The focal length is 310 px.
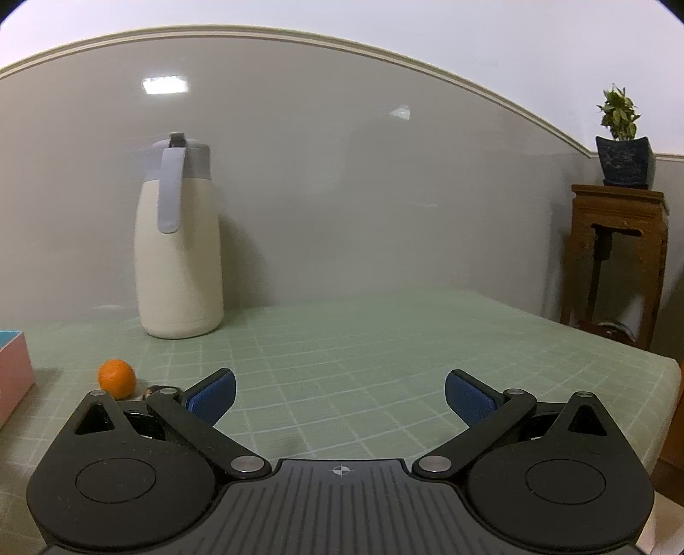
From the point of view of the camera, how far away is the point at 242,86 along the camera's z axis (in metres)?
0.468

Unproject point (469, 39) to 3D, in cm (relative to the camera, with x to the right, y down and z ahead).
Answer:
(36.2, -71.2, 62.5)

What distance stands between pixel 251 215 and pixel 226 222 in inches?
1.78

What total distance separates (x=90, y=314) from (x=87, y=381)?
274 millimetres

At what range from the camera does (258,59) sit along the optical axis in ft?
1.526

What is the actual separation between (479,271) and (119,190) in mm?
798

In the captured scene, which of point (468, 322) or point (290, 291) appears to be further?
point (290, 291)

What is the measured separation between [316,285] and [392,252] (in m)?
0.172

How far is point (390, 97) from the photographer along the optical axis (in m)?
0.573

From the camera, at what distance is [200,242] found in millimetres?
374

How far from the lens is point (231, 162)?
1.619 ft

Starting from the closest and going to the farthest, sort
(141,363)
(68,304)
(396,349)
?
1. (141,363)
2. (396,349)
3. (68,304)

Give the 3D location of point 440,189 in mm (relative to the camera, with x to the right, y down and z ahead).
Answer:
(221, -230, 657)

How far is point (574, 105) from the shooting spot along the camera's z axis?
32.89 inches

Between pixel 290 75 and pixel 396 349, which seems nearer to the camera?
pixel 396 349

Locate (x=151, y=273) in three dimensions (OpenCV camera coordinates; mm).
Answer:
(-238, -25, 351)

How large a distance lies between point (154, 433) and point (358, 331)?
37.3 cm

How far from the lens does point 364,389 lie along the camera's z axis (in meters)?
0.286

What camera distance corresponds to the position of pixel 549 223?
841mm

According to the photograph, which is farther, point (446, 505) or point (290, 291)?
point (290, 291)

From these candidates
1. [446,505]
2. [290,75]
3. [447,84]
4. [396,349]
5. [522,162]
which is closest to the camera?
[446,505]

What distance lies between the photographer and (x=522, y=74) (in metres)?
0.712

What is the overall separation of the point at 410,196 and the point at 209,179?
40.5cm
